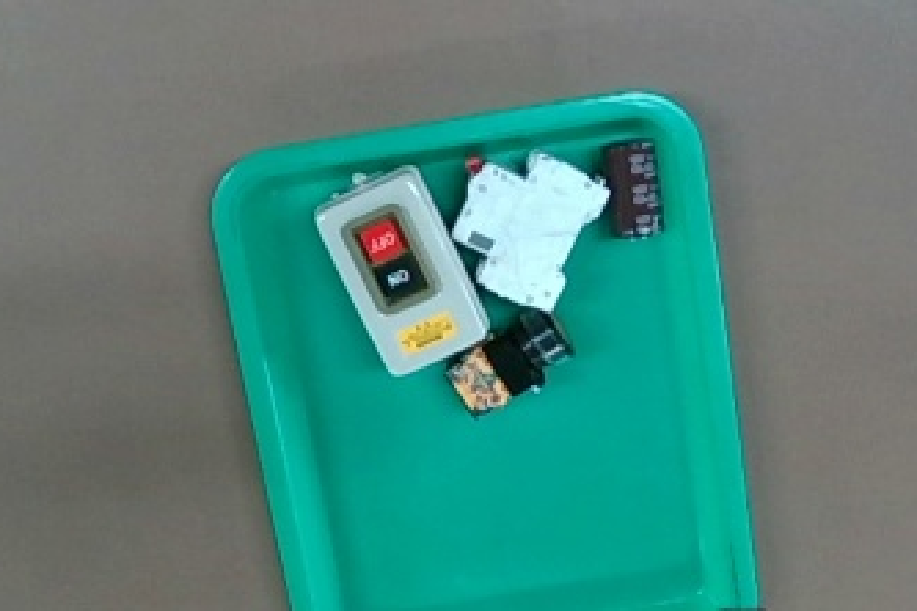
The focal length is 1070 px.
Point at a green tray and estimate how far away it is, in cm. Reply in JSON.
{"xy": [560, 538], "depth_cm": 62.8}
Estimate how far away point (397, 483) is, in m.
0.62
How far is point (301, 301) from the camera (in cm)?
59.9
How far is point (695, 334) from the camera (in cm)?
59.9
